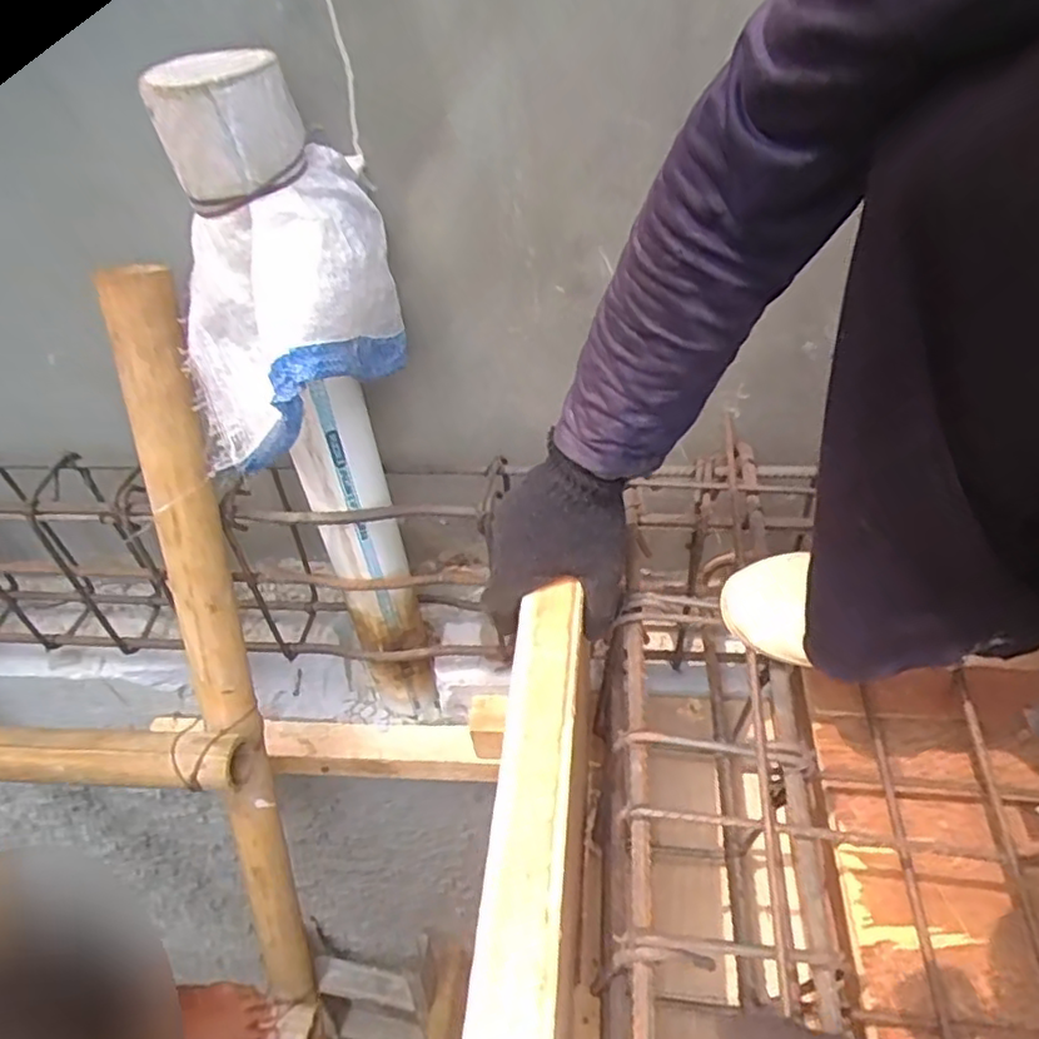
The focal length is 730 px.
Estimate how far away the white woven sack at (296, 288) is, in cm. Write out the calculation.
Edges: (331, 148), (216, 470)
Physical size ≈ 25.4 cm
Apparent size = √((331 − 216)² + (470 − 148)²) = 342 px
Distance from the camera = focal length × physical size ÷ apparent size = 730 × 25.4 ÷ 342 = 54.2 cm
